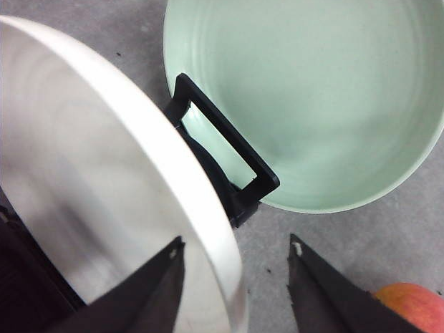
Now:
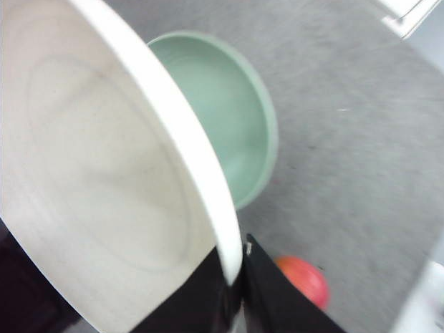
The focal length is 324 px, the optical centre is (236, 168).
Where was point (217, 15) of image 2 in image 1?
out of view
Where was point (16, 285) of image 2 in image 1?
[15, 293]
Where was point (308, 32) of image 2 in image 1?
out of view
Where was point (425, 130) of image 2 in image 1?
out of view
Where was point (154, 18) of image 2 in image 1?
out of view
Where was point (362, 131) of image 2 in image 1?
out of view
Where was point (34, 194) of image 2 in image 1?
out of view
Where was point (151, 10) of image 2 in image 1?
out of view
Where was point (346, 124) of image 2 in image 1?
out of view
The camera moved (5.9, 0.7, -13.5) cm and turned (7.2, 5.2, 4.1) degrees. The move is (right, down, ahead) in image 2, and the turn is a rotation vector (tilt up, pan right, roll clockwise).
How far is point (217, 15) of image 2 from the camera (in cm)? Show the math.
Match in image 1: out of view, so can't triangulate
Depth ≈ 57.6 cm
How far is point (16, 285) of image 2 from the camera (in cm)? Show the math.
Match in image 1: (15, 293)
Lens distortion: small
With the camera's turn undone = (15, 293) rotated by (-7.2, -5.2, -4.1) degrees = (-35, 373)
Parallax in y = 373 − 285 = 88 px
Pixels from centre = 373 − 168 = 205 px
Depth = (focal length × move down − pixels from centre × move ahead) ÷ parallax = (324 × 0.7 − 205 × (-13.5)) ÷ 88 = (226.8 − (-2767.5)) ÷ 88 = 2994.3 ÷ 88 = 34.0 cm
